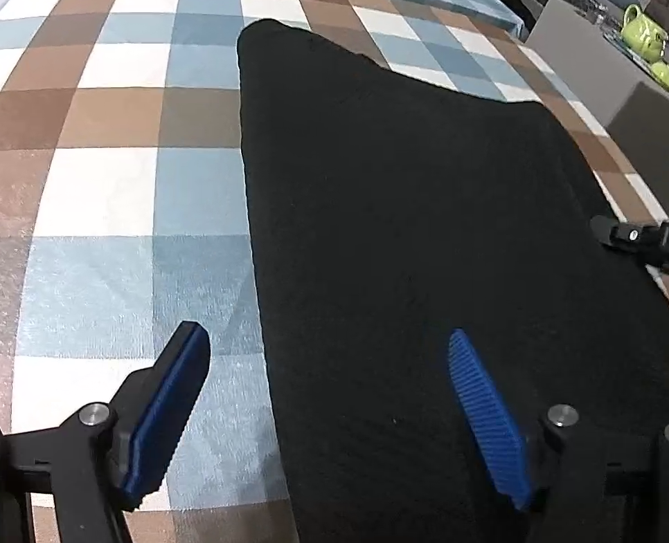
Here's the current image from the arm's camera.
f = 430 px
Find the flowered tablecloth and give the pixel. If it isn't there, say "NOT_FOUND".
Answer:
NOT_FOUND
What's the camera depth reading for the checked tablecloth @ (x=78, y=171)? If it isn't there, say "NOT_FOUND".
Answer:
9.3 inches
